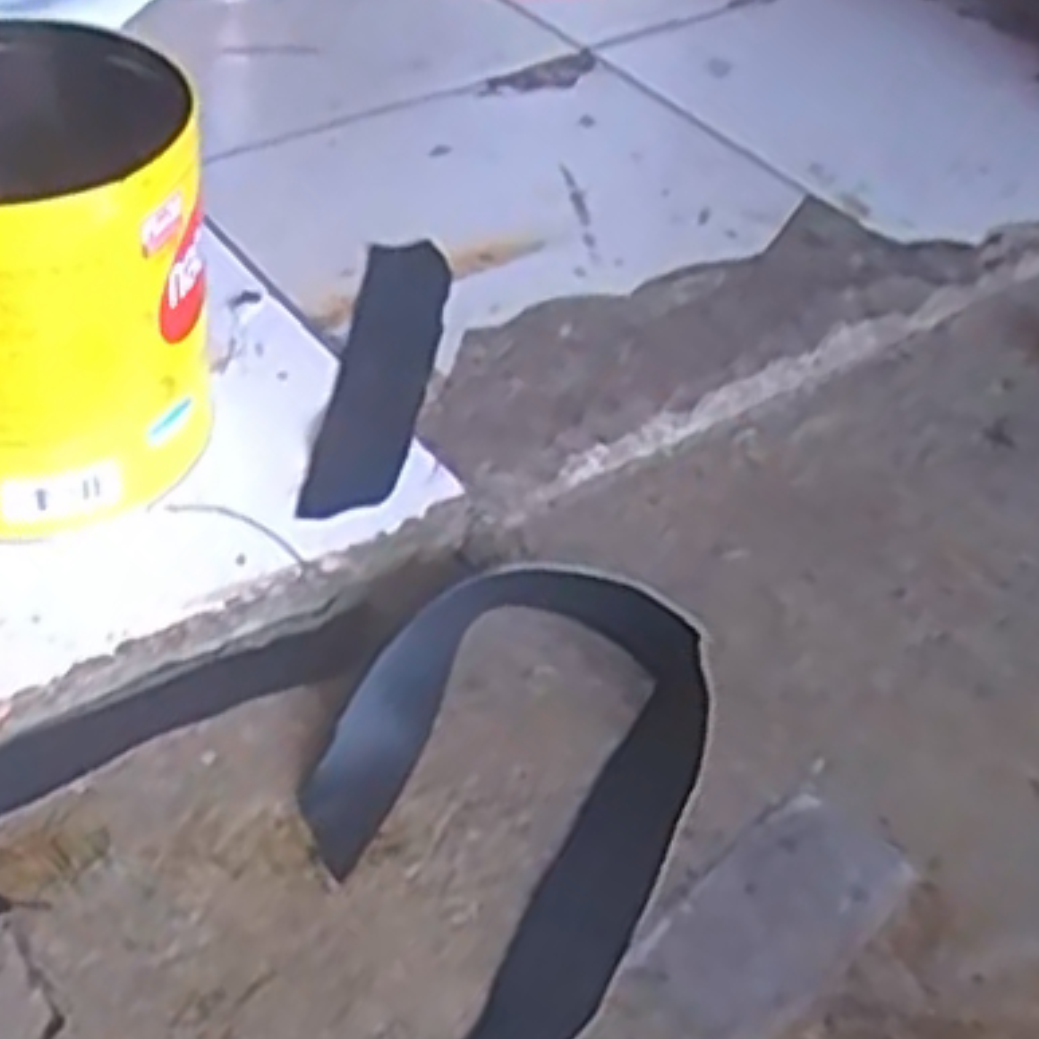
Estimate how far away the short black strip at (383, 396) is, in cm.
70.8
